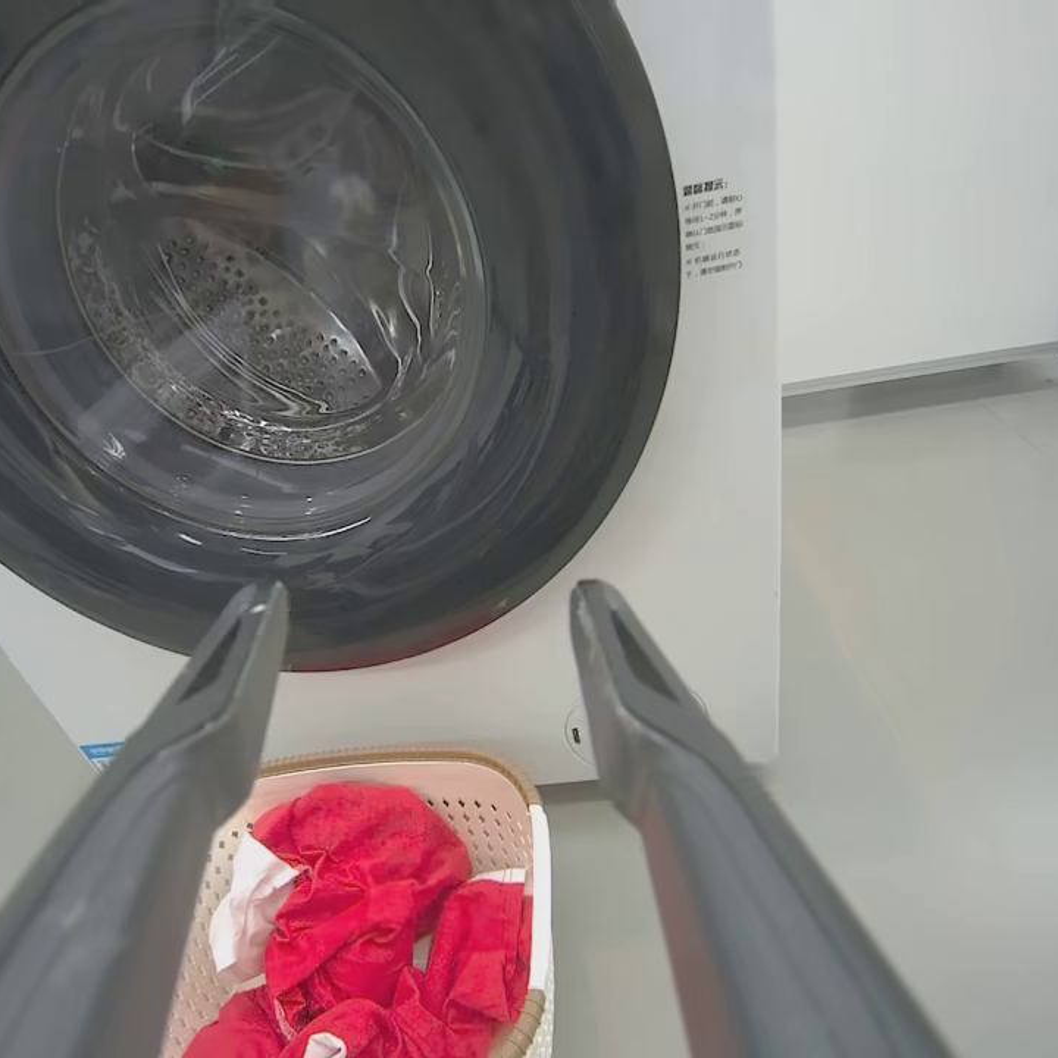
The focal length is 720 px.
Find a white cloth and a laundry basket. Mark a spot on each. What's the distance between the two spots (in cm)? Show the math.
White cloth: pixel (260, 872), depth ≈ 51.0 cm
Laundry basket: pixel (470, 783), depth ≈ 52.2 cm
Gap in the image plane ≈ 16.0 cm
Depth gap = 52.2 - 51.0 = 1.2 cm
Total distance = √(gap in the image plane² + depth gap²) = √(16.0² + 1.2²) = 16.0 cm
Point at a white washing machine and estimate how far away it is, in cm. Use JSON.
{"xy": [287, 274], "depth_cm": 44.8}
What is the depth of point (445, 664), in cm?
55.0
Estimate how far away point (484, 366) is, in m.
0.429
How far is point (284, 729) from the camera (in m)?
0.604
